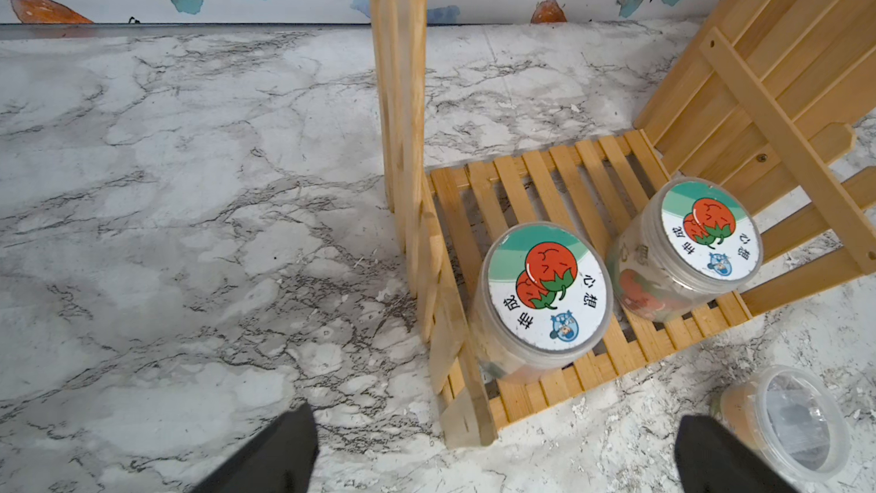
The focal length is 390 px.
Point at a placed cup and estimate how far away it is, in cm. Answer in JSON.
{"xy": [781, 413], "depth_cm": 27.9}
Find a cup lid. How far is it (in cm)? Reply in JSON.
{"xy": [545, 272], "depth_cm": 24.0}
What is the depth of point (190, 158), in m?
0.34
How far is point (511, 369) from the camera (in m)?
0.25
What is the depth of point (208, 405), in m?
0.27
